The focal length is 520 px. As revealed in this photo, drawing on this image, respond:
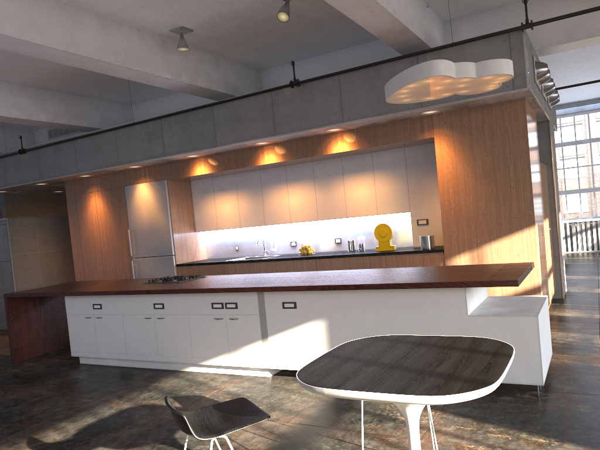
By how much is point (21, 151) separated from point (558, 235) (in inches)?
361

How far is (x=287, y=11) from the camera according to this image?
17.6 feet

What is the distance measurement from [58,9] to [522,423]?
5541mm

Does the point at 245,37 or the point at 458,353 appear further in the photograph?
the point at 245,37

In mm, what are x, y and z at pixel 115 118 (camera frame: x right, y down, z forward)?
(-3669, -2096, 9193)

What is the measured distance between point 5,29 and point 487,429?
5.19 metres

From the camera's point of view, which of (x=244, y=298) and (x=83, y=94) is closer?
(x=244, y=298)

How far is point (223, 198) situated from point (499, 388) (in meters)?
5.67

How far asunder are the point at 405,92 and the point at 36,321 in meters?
6.07

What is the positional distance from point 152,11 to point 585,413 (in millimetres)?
5569

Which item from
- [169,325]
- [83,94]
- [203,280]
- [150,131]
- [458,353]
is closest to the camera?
[458,353]

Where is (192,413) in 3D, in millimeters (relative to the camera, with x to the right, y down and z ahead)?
(-616, 845, 2470)

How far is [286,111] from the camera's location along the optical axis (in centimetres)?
680

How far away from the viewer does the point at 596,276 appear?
9697mm

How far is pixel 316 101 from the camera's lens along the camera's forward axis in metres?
6.59

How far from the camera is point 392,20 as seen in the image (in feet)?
17.0

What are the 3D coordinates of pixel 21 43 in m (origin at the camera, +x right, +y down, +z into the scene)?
(-2.80, -1.80, 4.84)

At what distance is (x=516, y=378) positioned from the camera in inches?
163

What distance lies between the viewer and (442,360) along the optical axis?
214 cm

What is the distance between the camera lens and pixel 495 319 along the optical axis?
4.18 metres

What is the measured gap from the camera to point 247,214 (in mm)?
8483

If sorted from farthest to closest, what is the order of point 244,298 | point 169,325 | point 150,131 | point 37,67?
point 150,131
point 37,67
point 169,325
point 244,298

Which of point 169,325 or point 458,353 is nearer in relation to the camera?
point 458,353
